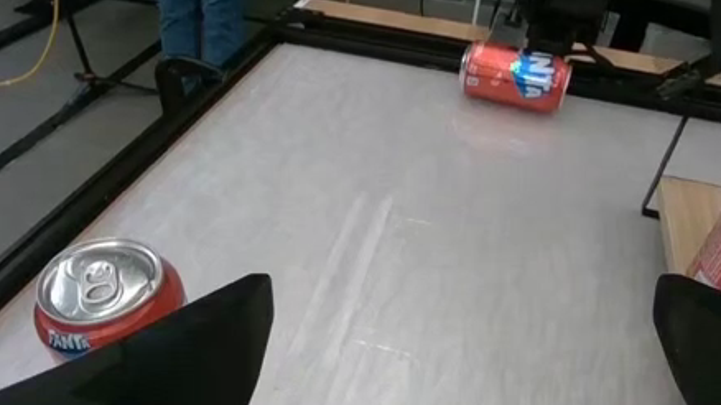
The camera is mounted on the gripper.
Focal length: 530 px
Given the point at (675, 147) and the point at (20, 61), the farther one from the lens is the point at (20, 61).
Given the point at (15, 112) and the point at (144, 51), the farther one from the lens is the point at (144, 51).
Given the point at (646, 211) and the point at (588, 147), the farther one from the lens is the point at (588, 147).
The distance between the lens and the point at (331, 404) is 35 cm.
